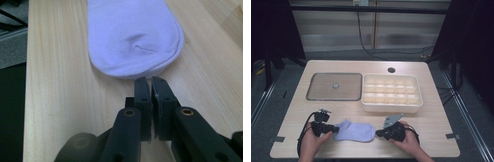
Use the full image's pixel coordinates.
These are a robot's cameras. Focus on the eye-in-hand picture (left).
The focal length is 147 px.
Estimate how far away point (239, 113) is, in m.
0.10
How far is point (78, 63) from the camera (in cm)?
13.4
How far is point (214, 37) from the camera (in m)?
0.14
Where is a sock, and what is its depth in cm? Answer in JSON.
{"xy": [135, 37], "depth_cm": 12.6}
